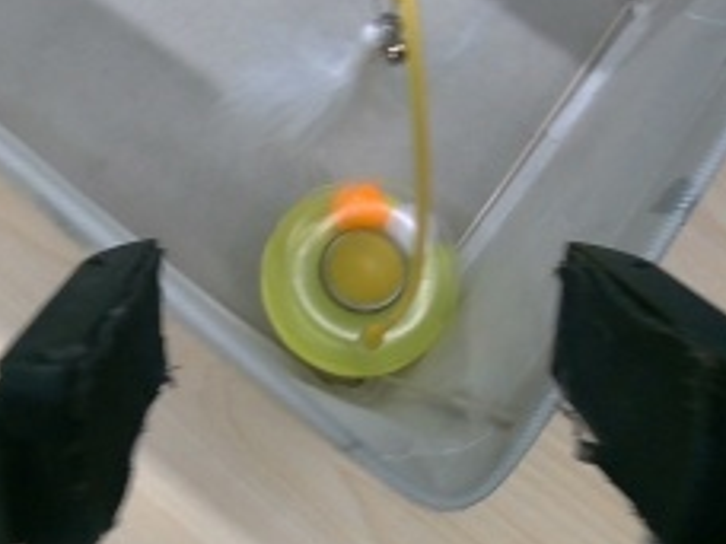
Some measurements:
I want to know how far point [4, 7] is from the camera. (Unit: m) 0.349 m
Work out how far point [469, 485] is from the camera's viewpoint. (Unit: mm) 161 mm
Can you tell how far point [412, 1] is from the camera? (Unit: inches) 14.5 in
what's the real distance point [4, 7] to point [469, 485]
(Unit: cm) 34.4 cm
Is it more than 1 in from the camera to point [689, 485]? yes
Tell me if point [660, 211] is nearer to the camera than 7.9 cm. no
